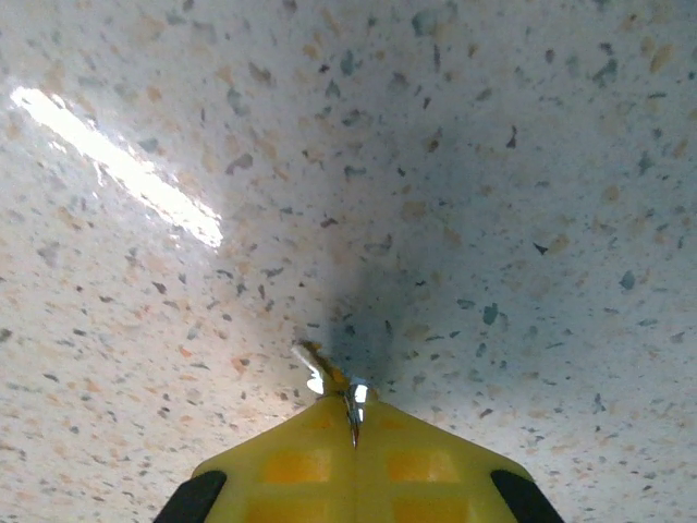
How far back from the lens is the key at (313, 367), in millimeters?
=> The camera sees the key at (313, 367) at a depth of 91 mm.
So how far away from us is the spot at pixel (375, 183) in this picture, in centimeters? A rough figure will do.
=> From the lens, the spot at pixel (375, 183) is about 7 cm away.
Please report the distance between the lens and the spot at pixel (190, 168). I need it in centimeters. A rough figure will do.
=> The spot at pixel (190, 168) sits 7 cm from the camera.
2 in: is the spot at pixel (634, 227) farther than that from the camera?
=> yes
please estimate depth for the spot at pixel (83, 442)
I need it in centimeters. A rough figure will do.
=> The camera is separated from the spot at pixel (83, 442) by 10 cm.
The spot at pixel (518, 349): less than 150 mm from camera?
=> yes
